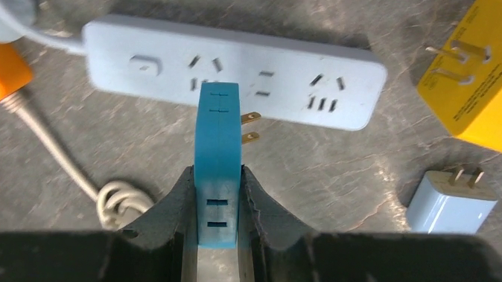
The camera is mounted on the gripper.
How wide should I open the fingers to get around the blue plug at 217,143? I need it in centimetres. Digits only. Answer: 1.6
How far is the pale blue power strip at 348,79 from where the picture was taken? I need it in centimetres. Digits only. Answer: 17.7
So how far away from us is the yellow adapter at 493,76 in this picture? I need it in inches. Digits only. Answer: 5.6
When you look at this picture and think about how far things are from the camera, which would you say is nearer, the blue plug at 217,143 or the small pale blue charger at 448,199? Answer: blue plug
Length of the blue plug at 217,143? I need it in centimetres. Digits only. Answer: 6.8
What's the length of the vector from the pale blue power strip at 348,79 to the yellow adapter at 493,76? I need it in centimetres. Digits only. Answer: 6.2
